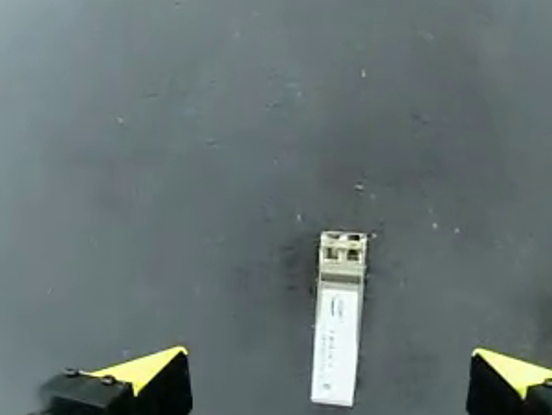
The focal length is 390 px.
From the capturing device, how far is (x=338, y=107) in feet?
0.417

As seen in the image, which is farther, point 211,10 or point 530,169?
point 211,10

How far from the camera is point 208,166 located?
0.138 meters

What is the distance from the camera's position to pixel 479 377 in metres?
0.084

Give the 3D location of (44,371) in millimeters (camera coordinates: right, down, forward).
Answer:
(-120, 80, 157)

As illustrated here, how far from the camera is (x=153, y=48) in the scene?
0.150m

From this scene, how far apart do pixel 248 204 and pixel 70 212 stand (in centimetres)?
8.6

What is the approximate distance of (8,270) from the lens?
0.168 m

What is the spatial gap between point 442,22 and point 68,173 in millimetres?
167

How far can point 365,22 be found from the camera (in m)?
0.127

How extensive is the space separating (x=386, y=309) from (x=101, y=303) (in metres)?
0.114

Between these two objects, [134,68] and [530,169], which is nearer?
[530,169]

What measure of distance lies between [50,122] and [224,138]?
100 millimetres

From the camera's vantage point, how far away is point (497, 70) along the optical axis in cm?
11.3

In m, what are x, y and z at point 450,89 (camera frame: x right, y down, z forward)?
(0.058, -0.041, 0.117)

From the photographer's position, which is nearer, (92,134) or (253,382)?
(253,382)

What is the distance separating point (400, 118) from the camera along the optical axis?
12.1 cm
